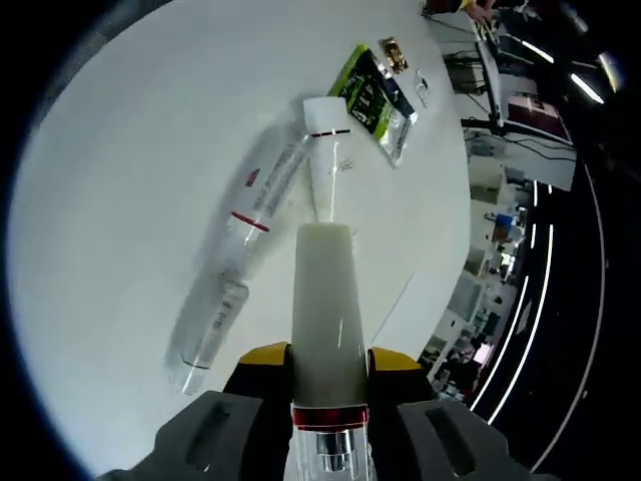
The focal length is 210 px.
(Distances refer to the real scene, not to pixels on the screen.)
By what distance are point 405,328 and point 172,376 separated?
0.527 m

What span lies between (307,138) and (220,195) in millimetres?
80

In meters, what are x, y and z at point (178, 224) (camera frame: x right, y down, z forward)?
(-0.114, -0.019, 0.125)

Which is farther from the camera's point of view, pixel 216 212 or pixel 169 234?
pixel 216 212

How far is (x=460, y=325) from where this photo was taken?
1976 millimetres

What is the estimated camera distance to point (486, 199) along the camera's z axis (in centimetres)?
269.8

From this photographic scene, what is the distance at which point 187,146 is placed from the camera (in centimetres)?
11.1

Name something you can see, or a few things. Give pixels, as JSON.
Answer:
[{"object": "tabletop", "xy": [120, 150]}]

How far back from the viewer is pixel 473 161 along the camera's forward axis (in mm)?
2850

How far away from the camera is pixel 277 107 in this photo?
0.484 feet

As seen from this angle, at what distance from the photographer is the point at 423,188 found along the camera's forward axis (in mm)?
370

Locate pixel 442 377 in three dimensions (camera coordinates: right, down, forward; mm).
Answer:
(1556, 1815, 2352)

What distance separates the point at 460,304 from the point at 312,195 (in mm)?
1841

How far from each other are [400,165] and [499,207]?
310.1 centimetres

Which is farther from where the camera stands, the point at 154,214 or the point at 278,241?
the point at 278,241

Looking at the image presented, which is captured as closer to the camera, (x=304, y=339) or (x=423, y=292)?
(x=304, y=339)

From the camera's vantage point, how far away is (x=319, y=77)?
0.528 feet

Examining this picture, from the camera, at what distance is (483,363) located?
3538 millimetres
